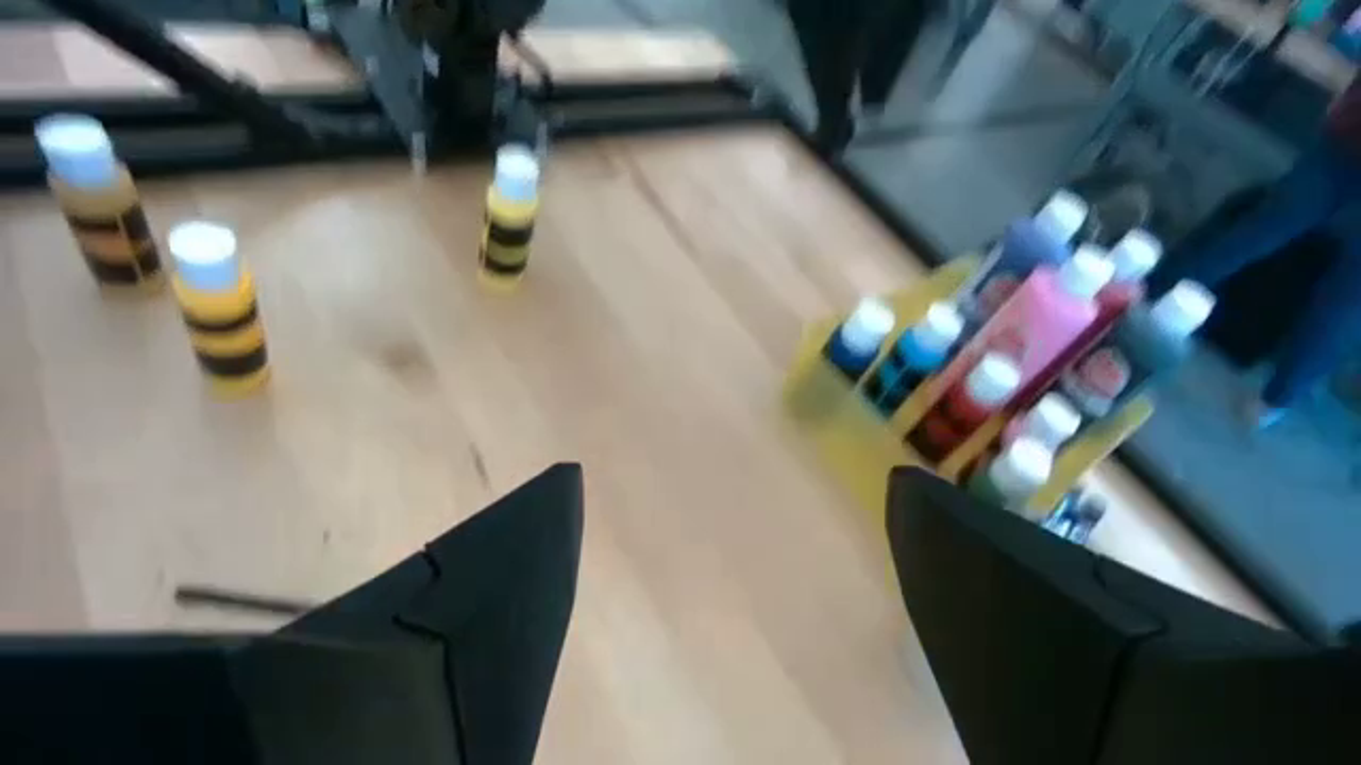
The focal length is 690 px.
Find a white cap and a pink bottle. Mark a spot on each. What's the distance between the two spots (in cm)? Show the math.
White cap: pixel (73, 137), depth ≈ 34.1 cm
Pink bottle: pixel (1047, 315), depth ≈ 45.5 cm
Offset across the image ≈ 55.1 cm
Depth offset = 45.5 - 34.1 = 11.4 cm
Straight-line distance = sqrt(offset across the image^2 + depth offset^2) = sqrt(55.1^2 + 11.4^2) = 56.3 cm
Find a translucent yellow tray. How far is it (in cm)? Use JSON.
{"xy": [858, 438], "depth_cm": 48.1}
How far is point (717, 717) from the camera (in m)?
0.355
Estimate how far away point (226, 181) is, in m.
0.483
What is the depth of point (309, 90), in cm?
54.3
